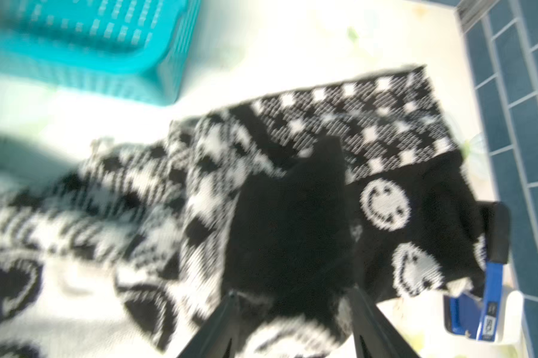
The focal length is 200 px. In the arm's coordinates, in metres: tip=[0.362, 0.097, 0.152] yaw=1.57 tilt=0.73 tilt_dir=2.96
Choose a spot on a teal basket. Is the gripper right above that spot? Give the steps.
Teal basket: pixel (112, 47)
Where the gripper would land: (269, 264)
Offset right in the picture ~ -0.201 m
Offset up in the picture ~ 0.239 m
Picture right, in the arm's axes = (cos(yaw), sin(yaw)) = (cos(1.57), sin(1.57)) = (0.001, 1.000)
Picture up, in the arm's axes = (-sin(yaw), cos(yaw)) = (-1.000, 0.001)
Move = offset right * picture right + offset up * picture up = -0.201 * (0.001, 1.000) + 0.239 * (-1.000, 0.001) = (-0.239, -0.201) m
Target = tip + move = (0.362, 0.097) + (-0.239, -0.201) = (0.123, -0.104) m
Distance to move = sqrt((-0.239)**2 + (-0.201)**2) = 0.312 m
Lined up (within 0.02 m)? 0.312 >= 0.02, so no
